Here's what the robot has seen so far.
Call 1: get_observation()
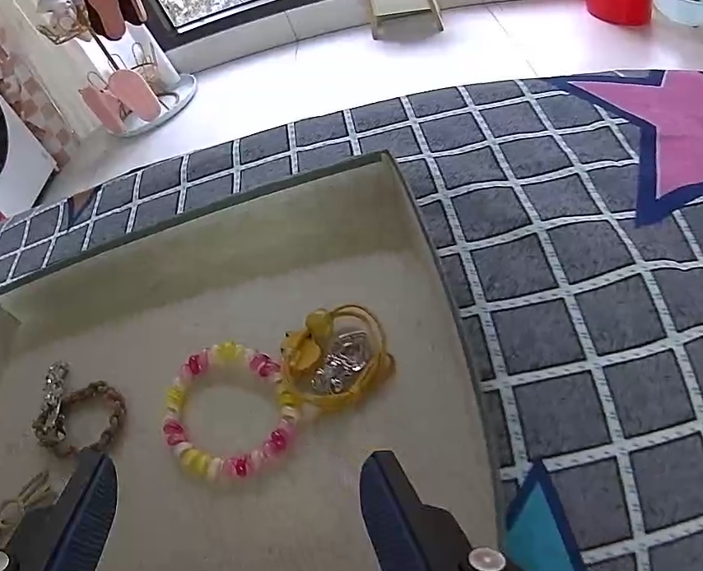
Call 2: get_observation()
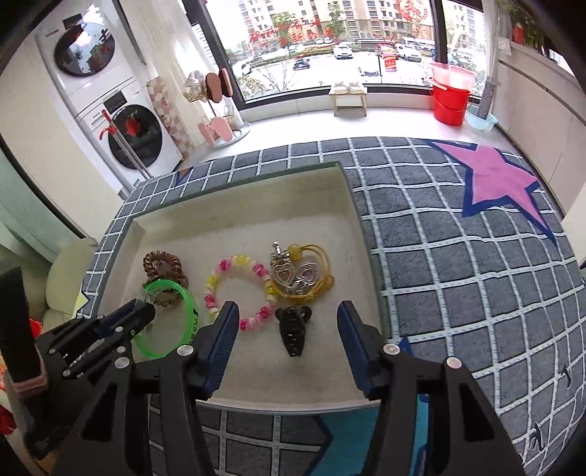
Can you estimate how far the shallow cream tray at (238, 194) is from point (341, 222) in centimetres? 11.2 cm
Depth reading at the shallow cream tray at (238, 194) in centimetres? 23.5 cm
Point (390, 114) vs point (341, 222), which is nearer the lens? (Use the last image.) point (341, 222)
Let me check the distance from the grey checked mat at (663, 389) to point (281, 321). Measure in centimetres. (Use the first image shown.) 18.5 cm
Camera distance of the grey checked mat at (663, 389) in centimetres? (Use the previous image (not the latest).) 18.5 cm
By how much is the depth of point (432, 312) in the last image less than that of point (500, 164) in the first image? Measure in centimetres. 14.8 cm
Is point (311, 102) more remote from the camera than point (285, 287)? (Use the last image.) yes
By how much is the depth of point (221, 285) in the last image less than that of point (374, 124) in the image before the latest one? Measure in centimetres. 14.3 cm
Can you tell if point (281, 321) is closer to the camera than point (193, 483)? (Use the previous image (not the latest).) no
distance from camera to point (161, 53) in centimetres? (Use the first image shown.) 170.9 cm
